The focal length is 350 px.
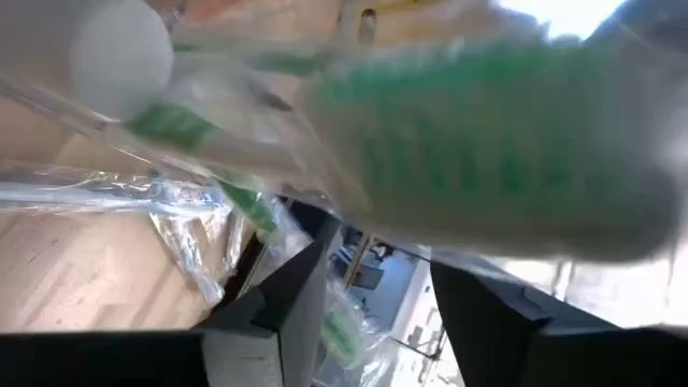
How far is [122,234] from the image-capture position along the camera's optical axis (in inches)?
8.45

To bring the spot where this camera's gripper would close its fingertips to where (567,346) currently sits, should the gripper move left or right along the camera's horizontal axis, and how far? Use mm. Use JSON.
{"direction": "right", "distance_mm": 21}

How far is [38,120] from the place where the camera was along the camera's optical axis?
0.14 meters

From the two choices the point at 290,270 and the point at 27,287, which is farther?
the point at 27,287

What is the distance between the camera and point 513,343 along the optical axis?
0.06 m

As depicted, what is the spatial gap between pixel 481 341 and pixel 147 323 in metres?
0.29

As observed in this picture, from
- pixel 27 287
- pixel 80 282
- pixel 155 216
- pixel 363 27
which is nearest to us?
pixel 27 287

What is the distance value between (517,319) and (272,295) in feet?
0.15

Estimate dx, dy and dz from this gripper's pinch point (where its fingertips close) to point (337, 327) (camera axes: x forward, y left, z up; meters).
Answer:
(0.025, 0.016, -0.033)

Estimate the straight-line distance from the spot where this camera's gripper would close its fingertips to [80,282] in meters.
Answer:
0.19

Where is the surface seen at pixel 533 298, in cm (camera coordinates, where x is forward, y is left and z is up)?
(6.8, -3.6, -2.0)

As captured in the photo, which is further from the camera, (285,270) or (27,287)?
(27,287)

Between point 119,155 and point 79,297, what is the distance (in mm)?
89

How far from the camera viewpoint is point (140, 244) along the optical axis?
0.770 feet

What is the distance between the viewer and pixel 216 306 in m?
0.40

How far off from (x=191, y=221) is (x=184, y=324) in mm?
129

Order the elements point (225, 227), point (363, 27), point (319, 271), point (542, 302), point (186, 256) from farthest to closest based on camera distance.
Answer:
point (363, 27)
point (225, 227)
point (186, 256)
point (319, 271)
point (542, 302)

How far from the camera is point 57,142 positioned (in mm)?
153

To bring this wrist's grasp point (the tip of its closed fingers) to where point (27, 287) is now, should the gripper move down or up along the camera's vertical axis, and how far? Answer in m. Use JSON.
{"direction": "down", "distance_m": 0.027}

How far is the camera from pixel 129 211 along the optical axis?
0.21 m

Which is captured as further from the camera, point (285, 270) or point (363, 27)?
point (363, 27)

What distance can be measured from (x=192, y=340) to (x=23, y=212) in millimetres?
175

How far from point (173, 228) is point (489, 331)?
0.834 ft

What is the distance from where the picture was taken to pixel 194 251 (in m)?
0.31

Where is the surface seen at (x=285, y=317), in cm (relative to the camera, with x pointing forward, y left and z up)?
(6.1, 1.2, -2.2)

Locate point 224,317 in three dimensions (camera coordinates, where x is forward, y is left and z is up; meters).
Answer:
(0.061, 0.022, -0.022)

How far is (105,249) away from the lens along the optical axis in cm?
20.7
